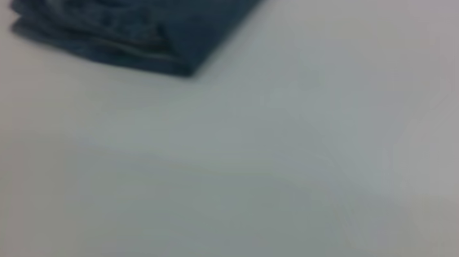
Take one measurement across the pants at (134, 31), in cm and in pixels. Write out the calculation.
Physical span ≈ 27.1 cm
Edge pixels: (13, 31), (231, 31)
Span in pixels = 231 − 13 = 218 px
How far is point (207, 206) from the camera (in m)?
0.472
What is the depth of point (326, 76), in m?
0.543
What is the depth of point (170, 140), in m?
0.516
